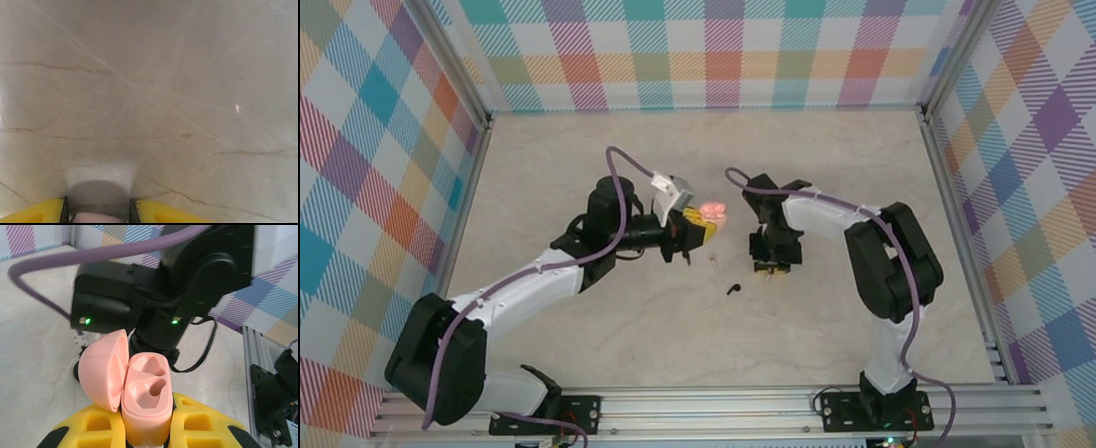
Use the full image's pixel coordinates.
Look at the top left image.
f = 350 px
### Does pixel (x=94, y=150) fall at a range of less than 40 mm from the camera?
No

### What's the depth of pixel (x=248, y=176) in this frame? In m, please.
~0.091 m

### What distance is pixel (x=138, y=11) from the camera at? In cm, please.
~6.6 cm

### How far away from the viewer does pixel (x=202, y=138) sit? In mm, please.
~83 mm

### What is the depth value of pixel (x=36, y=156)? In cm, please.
~8.3 cm

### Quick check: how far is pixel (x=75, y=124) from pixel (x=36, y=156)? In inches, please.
~0.5 in

